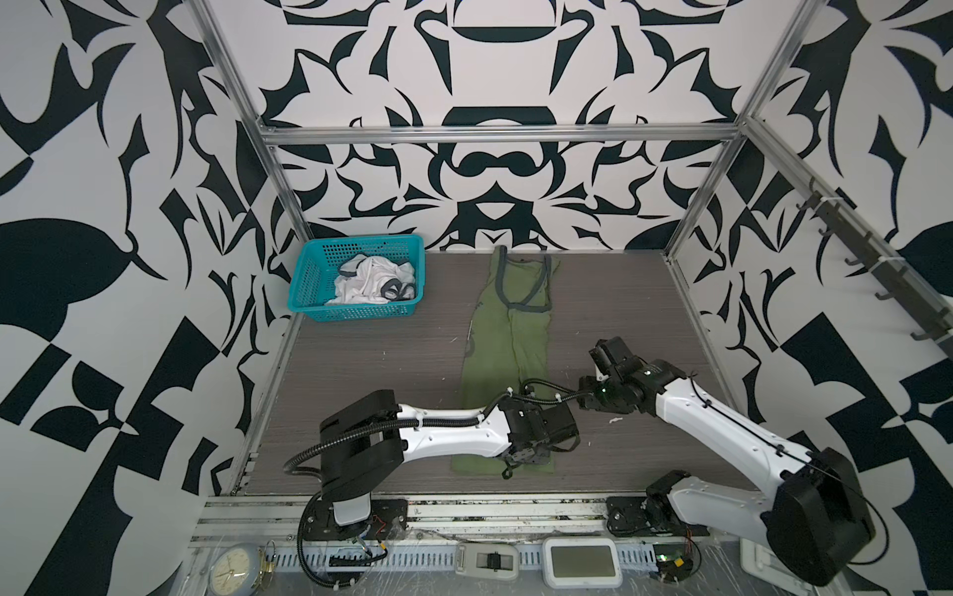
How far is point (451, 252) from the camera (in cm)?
126.9
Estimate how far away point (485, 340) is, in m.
1.010
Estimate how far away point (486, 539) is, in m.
0.735
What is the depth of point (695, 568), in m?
0.697
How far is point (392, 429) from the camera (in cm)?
46.2
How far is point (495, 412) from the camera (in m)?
0.563
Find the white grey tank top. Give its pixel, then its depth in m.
(361, 279), 1.033 m
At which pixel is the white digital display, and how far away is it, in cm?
(567, 562), 66.9 cm
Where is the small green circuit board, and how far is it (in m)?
(674, 561), 0.715 m
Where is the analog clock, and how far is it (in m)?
(241, 562), 0.674 m
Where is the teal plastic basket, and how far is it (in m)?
(315, 267), 1.127 m
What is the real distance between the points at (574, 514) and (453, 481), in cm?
25.6
